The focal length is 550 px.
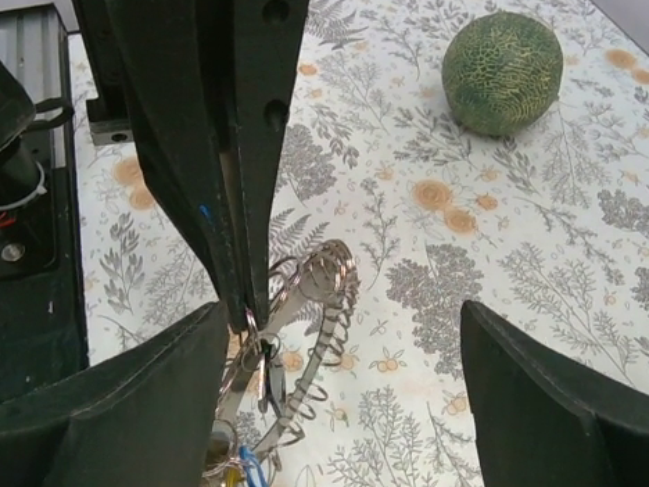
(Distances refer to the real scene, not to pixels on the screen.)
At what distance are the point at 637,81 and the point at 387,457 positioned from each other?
55.4 cm

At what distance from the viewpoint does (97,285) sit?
18.97 inches

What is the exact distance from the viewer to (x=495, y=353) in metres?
0.11

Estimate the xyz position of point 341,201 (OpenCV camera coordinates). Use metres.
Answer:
(0.017, -0.041, 0.537)

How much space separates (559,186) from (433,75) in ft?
0.68

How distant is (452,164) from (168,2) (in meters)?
0.46

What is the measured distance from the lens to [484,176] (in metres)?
0.56

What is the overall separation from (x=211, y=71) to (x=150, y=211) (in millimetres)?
385

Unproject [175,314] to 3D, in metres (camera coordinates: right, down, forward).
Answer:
(-0.125, 0.060, 0.465)

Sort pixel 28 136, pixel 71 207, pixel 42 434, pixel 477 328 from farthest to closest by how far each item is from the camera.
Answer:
pixel 28 136, pixel 71 207, pixel 477 328, pixel 42 434

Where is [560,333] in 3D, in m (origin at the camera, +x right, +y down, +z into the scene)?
(0.201, 0.077, 0.454)

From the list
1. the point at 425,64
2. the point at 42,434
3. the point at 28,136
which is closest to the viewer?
the point at 42,434

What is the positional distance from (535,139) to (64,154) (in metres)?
0.50

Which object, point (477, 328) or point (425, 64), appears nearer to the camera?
point (477, 328)

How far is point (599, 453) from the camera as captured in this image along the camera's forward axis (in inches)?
2.59

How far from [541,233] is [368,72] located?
28.7 cm

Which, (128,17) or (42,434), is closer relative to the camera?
(42,434)

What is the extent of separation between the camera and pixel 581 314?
18.31 inches

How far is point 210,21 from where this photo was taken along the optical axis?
15.9 cm

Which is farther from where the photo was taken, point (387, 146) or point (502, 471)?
point (387, 146)

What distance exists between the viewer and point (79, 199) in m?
0.54

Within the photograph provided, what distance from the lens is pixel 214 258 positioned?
0.616 ft

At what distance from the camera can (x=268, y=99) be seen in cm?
17.2
